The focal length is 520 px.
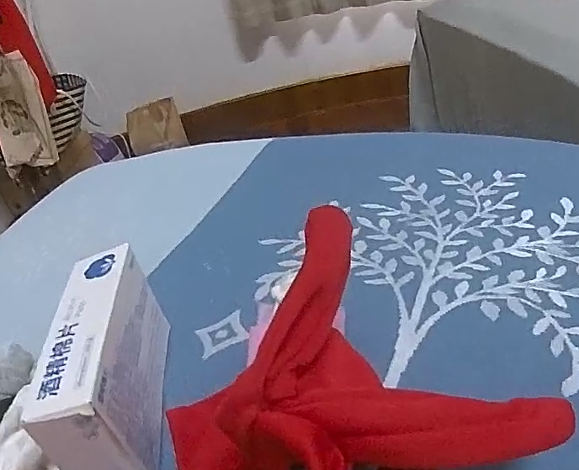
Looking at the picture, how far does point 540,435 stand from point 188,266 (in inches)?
9.14

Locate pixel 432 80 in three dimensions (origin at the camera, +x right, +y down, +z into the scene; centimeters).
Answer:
(41.9, -49.0, 149.5)

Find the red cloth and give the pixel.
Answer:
[323, 386]

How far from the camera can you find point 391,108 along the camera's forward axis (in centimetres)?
207.6

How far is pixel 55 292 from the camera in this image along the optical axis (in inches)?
13.26

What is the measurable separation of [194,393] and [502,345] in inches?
5.28

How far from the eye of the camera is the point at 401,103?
6.833 feet

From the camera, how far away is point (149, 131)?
2.04m

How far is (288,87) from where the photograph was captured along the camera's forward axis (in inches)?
81.83

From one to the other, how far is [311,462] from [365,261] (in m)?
0.17

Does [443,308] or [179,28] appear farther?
[179,28]

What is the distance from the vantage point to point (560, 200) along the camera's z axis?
28.0cm

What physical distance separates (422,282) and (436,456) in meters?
0.13

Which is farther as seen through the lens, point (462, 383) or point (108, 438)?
point (462, 383)

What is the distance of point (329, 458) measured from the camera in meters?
0.11

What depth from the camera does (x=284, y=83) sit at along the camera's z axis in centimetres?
209.9

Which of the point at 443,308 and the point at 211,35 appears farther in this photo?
the point at 211,35

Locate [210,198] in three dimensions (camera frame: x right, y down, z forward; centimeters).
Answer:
(-5.9, -2.8, 38.5)
